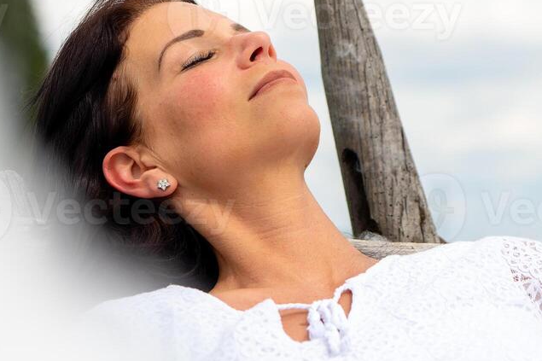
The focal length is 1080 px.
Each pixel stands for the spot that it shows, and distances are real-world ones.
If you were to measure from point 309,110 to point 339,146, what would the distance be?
0.78m

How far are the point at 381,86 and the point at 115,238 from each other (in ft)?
2.95

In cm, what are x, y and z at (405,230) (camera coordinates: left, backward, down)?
(-37, -294, 14)

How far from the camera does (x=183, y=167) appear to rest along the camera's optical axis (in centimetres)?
236

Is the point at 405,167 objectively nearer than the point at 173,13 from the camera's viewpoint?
No

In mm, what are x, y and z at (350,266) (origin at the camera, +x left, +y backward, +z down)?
(-173, -2356, 188)

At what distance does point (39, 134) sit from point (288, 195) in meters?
0.69

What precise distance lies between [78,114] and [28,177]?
19cm

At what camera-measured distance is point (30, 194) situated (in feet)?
8.21

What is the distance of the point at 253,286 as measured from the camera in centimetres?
232

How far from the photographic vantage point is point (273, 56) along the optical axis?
2382mm

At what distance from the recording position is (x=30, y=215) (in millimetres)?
2459

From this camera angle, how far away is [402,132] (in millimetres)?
2985

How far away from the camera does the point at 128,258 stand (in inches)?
99.2

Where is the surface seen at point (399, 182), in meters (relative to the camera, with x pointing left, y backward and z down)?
(-0.35, -2.95, 0.00)

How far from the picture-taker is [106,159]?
2.45 metres

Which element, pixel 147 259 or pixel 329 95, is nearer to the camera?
pixel 147 259

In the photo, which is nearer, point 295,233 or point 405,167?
point 295,233

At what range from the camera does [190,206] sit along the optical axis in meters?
2.41

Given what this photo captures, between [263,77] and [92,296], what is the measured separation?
0.67m

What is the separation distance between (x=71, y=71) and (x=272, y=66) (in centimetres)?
52
